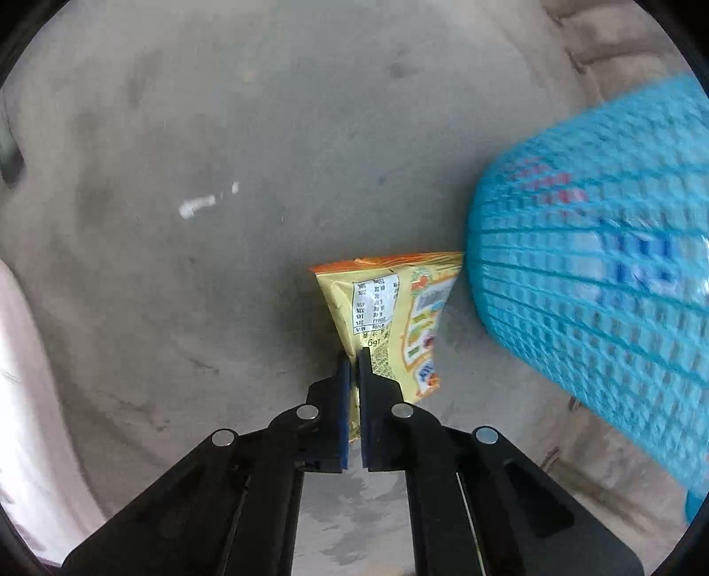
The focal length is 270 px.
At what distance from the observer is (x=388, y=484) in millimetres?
168

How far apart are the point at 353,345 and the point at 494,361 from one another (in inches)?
5.07

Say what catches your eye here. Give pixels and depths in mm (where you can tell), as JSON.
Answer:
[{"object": "blue basket", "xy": [589, 283]}, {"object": "floor", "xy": [221, 221], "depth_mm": 113}, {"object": "yellow snack packet", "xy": [399, 319]}]

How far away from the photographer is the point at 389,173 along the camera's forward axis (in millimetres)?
137

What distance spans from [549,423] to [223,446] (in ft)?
1.219

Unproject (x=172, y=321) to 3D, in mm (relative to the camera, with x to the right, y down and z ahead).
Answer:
(-88, 13, 112)

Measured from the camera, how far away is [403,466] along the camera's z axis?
2.47 inches

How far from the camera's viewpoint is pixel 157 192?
100 millimetres

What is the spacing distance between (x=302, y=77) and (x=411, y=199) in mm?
93

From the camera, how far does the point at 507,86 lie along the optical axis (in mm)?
158

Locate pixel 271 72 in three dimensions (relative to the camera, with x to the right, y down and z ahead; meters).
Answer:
(-0.043, -0.119, 0.105)

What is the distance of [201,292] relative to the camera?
0.115 metres

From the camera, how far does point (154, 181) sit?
0.321ft

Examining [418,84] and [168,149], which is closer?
[168,149]

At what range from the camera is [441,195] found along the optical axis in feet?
0.490

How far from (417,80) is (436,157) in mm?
57

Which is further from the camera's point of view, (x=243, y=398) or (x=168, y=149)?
(x=243, y=398)
